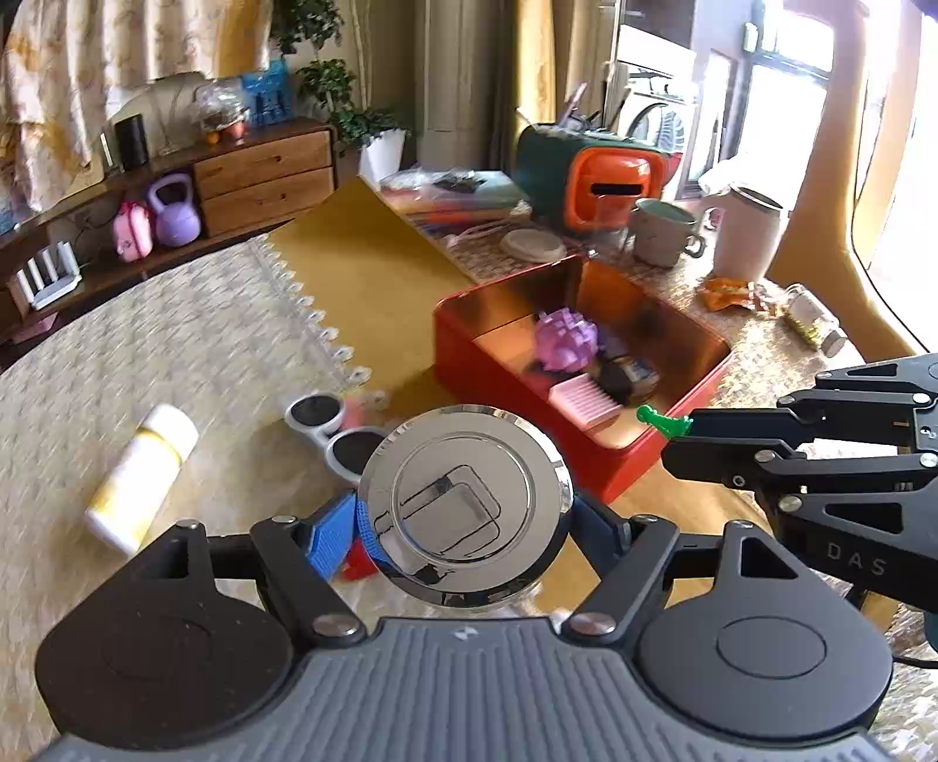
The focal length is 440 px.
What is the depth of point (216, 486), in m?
0.270
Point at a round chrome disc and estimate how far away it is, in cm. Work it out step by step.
Position in the image: (466, 507)
Edges: (414, 597), (513, 414)
Size in the image = √((513 - 414)² + (597 - 414)²) = 208 px
Physical size ≈ 6.8 cm
Depth = focal length × physical size / size in the image = 440 × 6.8 / 208 = 14.4 cm
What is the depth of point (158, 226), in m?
1.190
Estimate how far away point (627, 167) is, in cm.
51.6
